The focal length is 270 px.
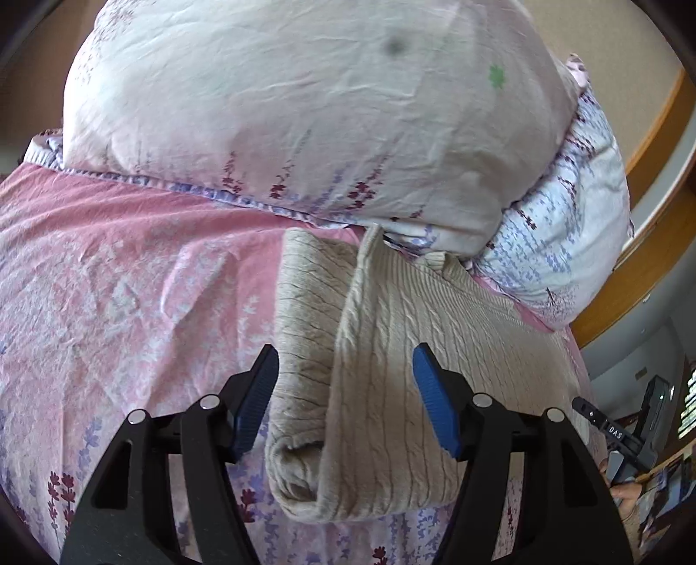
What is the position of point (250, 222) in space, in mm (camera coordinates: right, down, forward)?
(-78, -50, 205)

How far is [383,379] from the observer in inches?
6.00

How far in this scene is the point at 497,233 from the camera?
30.3 centimetres

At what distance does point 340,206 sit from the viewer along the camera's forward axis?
21.4 cm

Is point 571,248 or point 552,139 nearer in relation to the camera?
point 552,139

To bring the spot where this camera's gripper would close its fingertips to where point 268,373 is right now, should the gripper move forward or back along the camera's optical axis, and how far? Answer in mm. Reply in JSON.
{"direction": "back", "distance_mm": 32}

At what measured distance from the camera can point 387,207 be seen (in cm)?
21.5

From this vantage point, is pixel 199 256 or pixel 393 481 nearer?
pixel 393 481

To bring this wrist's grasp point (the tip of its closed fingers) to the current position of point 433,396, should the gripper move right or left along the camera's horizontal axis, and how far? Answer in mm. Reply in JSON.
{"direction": "right", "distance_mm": 32}

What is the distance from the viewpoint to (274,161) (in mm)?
161

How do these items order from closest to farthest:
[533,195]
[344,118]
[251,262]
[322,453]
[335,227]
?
1. [322,453]
2. [344,118]
3. [251,262]
4. [335,227]
5. [533,195]

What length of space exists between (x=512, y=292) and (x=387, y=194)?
0.942 ft

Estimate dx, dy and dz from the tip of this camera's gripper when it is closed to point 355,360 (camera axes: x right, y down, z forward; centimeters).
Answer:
(0.5, 0.9, 1.8)

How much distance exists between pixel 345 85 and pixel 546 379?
0.386m

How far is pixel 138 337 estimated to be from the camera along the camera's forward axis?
0.110m

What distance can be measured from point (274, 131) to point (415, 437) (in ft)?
0.666

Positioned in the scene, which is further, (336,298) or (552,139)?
(552,139)

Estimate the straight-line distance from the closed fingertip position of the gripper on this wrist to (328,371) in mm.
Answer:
19

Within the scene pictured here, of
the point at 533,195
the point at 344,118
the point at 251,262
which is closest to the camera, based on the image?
the point at 344,118

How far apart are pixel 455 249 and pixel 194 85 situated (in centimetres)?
28.0

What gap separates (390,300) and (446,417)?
124 millimetres

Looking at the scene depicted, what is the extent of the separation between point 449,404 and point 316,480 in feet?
0.251

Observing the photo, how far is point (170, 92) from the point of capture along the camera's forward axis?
0.106m

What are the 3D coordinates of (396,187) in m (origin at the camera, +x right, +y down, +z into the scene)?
(0.039, -0.076, 0.197)

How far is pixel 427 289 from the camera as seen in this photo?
0.817ft

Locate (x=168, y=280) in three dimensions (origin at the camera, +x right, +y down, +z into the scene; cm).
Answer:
(-11.1, -0.2, 14.0)

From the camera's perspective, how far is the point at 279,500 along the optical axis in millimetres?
93
